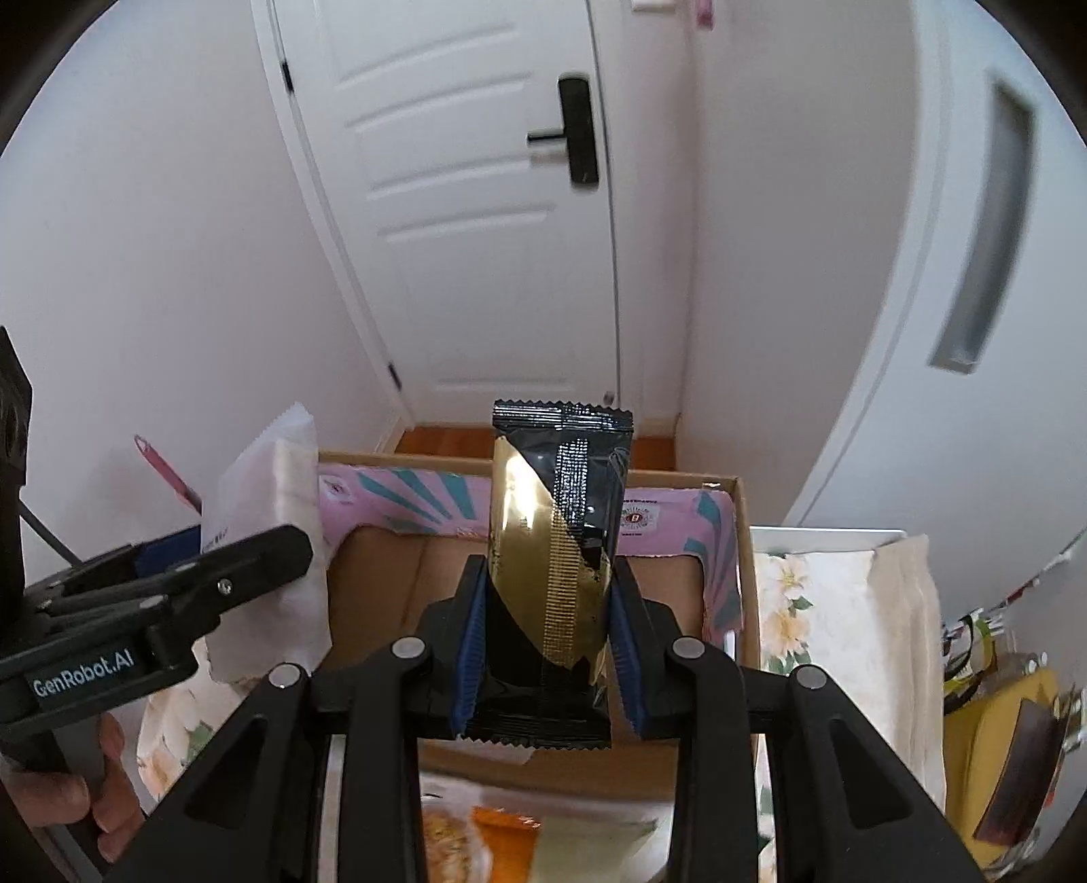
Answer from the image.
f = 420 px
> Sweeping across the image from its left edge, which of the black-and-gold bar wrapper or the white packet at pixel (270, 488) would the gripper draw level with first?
the white packet
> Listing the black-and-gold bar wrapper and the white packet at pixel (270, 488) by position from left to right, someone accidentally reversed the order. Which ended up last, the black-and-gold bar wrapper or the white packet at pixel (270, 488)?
the white packet
